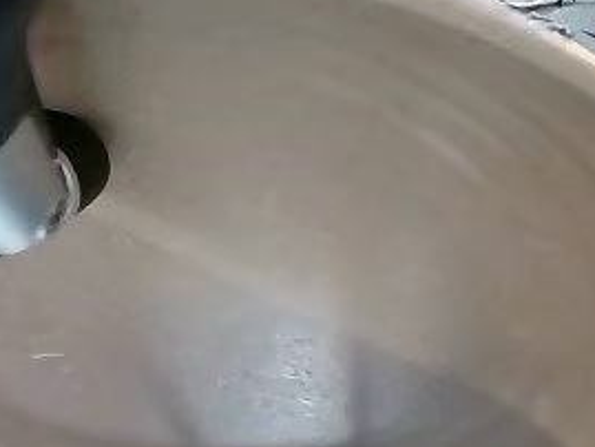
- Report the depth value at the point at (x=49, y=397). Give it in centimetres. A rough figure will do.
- It's roughly 18 cm from the lens.
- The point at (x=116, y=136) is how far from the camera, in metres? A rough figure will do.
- Roughly 0.11 m.
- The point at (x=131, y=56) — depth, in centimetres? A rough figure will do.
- About 10 cm from the camera.
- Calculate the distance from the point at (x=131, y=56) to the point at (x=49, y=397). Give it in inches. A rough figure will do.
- 5 in or so.
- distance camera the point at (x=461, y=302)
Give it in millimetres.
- I'd say 144 mm.
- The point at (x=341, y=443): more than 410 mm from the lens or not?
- no
